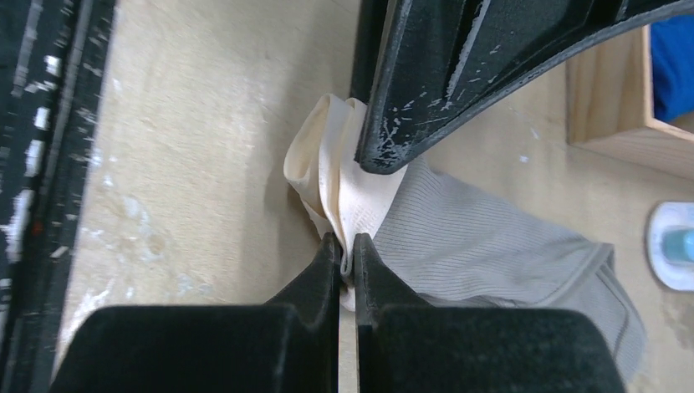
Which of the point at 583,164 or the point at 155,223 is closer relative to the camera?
the point at 155,223

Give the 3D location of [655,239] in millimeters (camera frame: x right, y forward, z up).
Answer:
(241, 276, -34)

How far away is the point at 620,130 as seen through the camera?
21.9cm

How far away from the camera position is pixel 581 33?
0.339ft

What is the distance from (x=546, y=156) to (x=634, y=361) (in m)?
0.157

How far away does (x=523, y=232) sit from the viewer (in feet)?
0.720

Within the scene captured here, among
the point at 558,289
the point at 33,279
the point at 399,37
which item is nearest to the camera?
the point at 399,37

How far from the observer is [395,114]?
4.56 inches

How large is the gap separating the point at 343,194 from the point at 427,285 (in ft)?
0.264

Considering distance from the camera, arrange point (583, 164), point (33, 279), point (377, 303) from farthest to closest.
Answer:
point (583, 164) > point (33, 279) > point (377, 303)

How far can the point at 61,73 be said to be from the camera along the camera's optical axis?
0.458 feet

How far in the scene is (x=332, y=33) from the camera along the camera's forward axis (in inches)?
7.45

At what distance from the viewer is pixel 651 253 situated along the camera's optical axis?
0.892 feet

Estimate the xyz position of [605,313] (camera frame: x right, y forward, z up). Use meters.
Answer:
(0.175, 0.239, -0.080)

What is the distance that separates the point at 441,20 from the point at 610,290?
0.780 ft

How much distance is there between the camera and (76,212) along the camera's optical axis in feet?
0.452

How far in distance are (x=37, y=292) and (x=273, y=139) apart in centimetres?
10.6

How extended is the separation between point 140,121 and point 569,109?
267mm

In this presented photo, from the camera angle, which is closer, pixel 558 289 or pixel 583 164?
pixel 558 289

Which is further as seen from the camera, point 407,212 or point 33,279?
point 407,212

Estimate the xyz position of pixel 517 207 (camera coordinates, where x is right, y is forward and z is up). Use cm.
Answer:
(10.6, 22.3, -0.7)

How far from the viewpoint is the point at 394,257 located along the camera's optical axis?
0.602ft

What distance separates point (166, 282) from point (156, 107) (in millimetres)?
73
